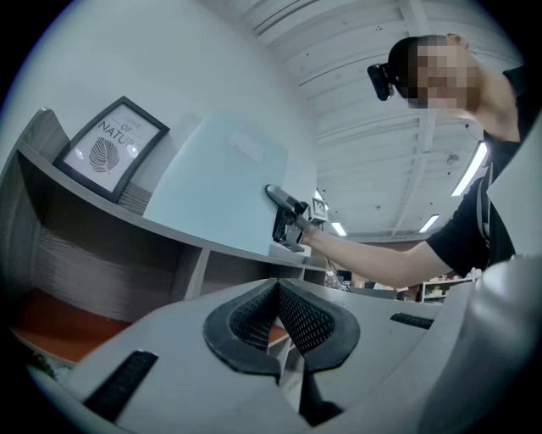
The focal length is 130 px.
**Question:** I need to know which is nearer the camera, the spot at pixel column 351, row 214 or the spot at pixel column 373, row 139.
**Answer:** spot at pixel column 373, row 139

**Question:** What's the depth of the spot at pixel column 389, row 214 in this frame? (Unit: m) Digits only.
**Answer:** 2.90

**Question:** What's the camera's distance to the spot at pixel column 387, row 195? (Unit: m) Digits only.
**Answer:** 2.22

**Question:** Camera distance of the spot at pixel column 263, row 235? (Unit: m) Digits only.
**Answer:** 0.28

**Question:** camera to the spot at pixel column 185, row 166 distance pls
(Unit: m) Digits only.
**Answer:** 0.18

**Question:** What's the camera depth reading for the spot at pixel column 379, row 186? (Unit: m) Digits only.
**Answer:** 2.05

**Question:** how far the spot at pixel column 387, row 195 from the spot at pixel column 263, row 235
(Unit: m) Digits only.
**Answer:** 3.20

